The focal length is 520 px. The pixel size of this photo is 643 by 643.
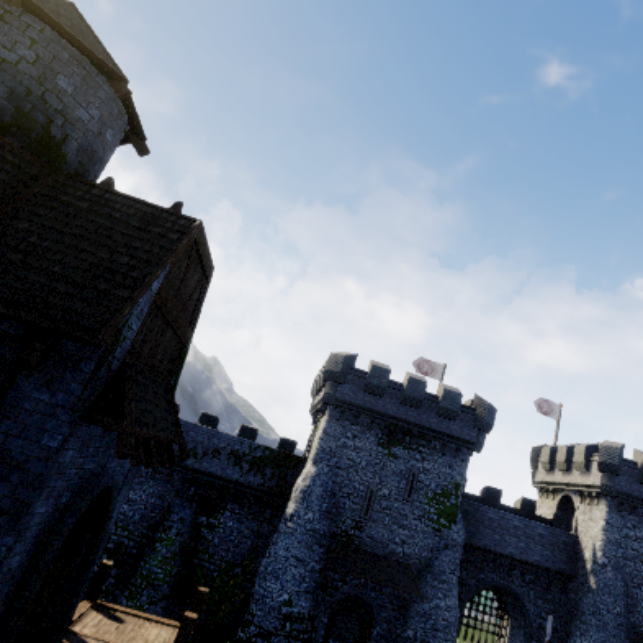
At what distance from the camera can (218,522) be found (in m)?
35.5

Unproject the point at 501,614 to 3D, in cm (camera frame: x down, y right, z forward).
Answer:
(2108, 1343, 3939)

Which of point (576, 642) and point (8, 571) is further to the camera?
point (576, 642)

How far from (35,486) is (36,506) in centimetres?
46

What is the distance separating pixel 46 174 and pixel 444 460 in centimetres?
2962

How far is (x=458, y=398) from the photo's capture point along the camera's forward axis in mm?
34528

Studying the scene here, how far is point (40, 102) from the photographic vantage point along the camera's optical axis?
1121cm

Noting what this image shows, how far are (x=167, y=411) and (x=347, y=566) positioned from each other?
22455 mm

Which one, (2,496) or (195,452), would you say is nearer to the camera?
(2,496)

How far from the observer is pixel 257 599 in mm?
31556

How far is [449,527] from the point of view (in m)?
33.6

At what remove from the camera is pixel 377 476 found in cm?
3392

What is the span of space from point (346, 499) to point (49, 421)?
27234 mm

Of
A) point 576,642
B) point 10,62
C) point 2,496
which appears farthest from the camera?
point 576,642

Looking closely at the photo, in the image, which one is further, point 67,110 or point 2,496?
point 67,110

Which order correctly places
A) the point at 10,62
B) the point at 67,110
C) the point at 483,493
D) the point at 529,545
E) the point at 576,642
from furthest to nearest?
the point at 483,493, the point at 529,545, the point at 576,642, the point at 67,110, the point at 10,62

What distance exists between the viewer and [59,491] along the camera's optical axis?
9481 millimetres

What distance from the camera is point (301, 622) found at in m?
31.1

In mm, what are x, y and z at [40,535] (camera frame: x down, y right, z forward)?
(3314, -4345, 9411)

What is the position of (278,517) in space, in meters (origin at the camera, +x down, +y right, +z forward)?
(12.35, -2.35, 35.88)

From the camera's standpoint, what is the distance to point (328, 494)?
3320 cm

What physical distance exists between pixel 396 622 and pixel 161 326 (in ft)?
91.1

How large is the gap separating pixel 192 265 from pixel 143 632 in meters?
10.9
